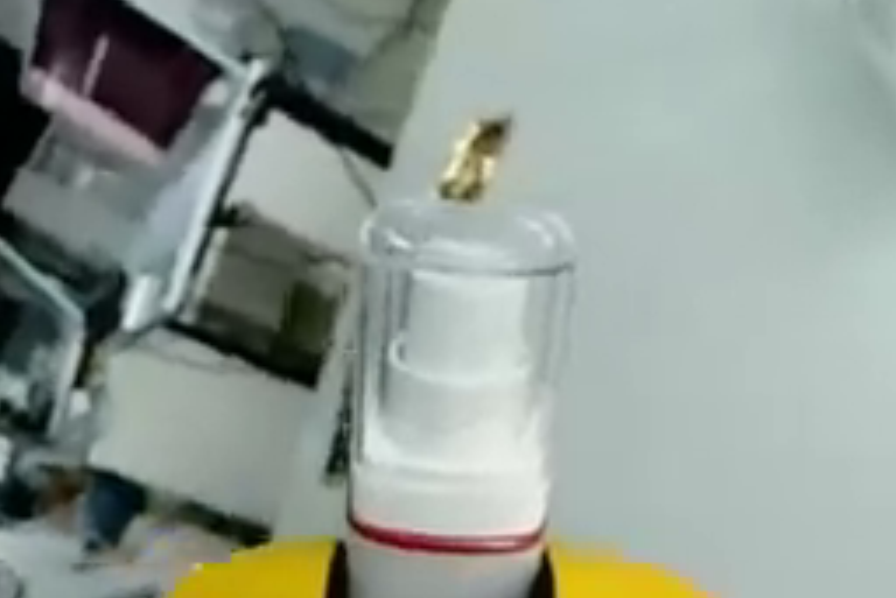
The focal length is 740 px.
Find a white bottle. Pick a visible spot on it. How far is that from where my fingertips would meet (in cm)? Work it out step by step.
Where the fingertips would meet: pixel (506, 509), depth ≈ 12.8 cm
White bottle: pixel (463, 285), depth ≈ 8.6 cm
Forward = object depth - fingertip depth = 8.6 - 12.8 = -4.2 cm
Right of the fingertips ≈ -0.9 cm
Down from the fingertips ≈ -4.6 cm
Total distance = √(forward² + right² + down²) = √((-4.2)² + (-0.9)² + (-4.6)²) = 6.3 cm
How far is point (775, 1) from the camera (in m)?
0.301
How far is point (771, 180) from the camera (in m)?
0.262
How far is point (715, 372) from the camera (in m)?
0.244
